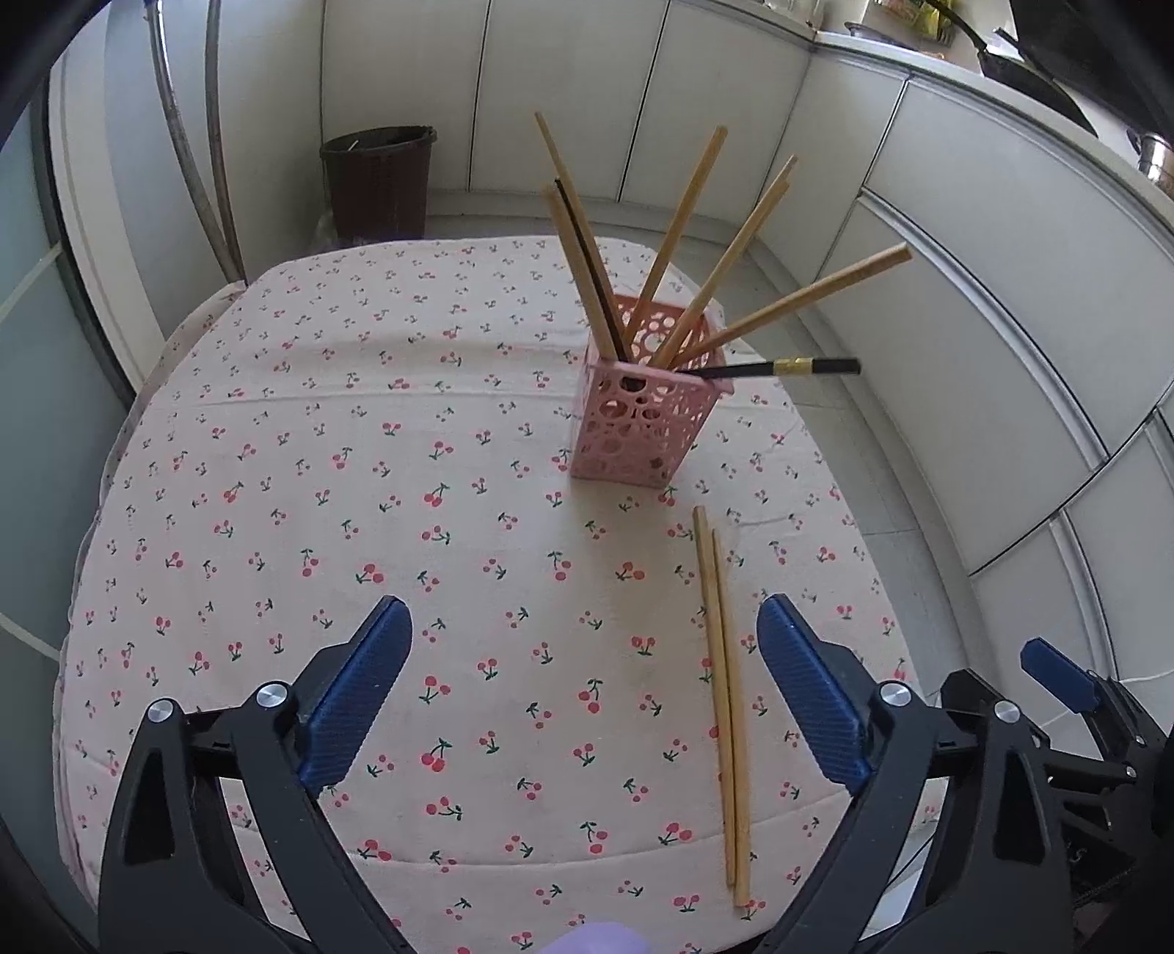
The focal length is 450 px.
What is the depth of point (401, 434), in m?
0.29
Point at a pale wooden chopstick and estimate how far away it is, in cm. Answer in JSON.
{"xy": [670, 246], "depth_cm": 23.2}
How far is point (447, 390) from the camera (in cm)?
32.1
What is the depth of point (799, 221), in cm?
90.7
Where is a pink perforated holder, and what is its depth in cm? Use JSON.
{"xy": [637, 415], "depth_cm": 24.3}
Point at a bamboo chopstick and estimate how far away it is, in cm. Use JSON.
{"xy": [878, 263], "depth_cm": 14.4}
